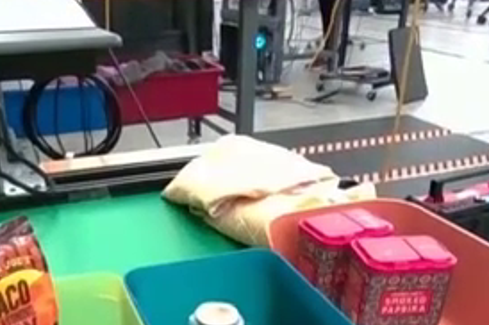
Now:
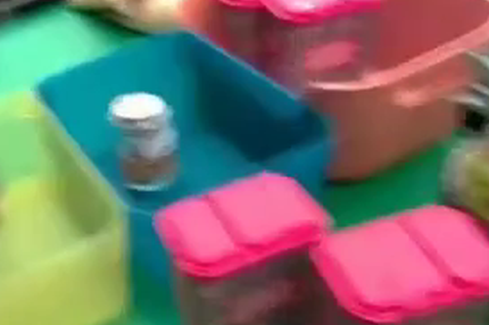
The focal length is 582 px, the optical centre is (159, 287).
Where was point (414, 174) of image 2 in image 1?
out of view
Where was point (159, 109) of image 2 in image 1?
[236, 321]
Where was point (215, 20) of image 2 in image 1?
[298, 246]
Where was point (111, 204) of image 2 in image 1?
out of view
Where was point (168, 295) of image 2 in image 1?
out of view
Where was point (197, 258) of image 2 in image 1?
out of view
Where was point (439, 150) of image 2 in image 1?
out of view
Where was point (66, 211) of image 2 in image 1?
out of view
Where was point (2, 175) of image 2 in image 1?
out of view
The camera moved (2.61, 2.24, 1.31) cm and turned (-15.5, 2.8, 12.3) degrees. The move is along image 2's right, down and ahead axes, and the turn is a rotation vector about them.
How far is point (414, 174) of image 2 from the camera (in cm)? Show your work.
Match in image 1: out of view, so can't triangulate
Estimated depth ≈ 37.4 cm
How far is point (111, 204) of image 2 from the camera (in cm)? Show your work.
Match in image 1: out of view, so can't triangulate
Estimated depth ≈ 30.2 cm
